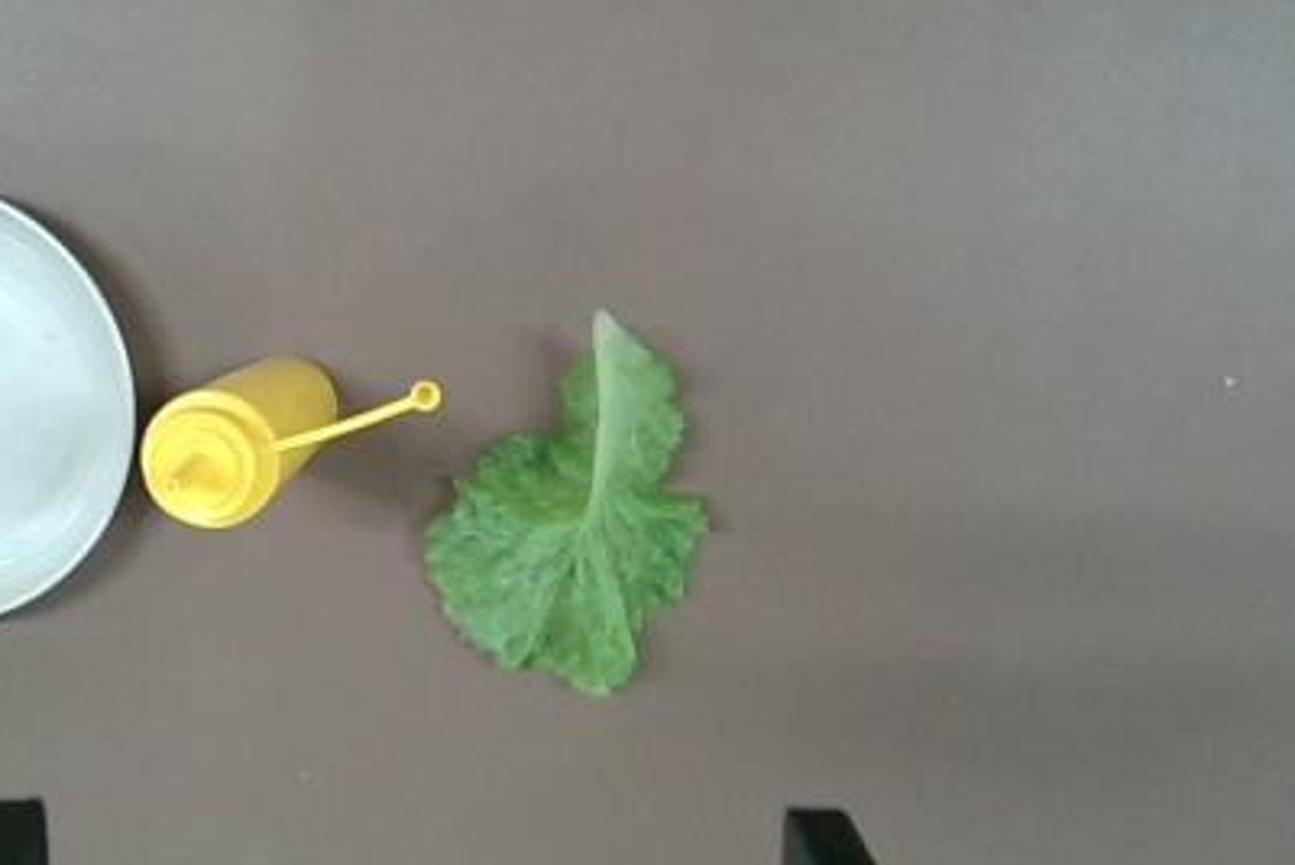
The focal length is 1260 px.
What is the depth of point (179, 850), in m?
0.59
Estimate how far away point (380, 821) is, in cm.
59.0
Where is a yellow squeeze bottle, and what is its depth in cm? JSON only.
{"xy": [225, 442], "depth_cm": 41.4}
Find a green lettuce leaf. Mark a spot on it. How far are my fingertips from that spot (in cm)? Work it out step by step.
Where the fingertips would meet: pixel (427, 837), depth ~ 16.4 cm
Green lettuce leaf: pixel (561, 545), depth ~ 54.4 cm
Forward = object depth - fingertip depth = 54.4 - 16.4 = 38.0 cm
Right of the fingertips ~ 3.3 cm
Down from the fingertips ~ 1.1 cm
Straight-line distance = sqrt(forward**2 + right**2 + down**2) = sqrt(38.0**2 + 3.3**2 + 1.1**2) = 38.2 cm
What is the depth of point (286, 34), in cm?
54.5
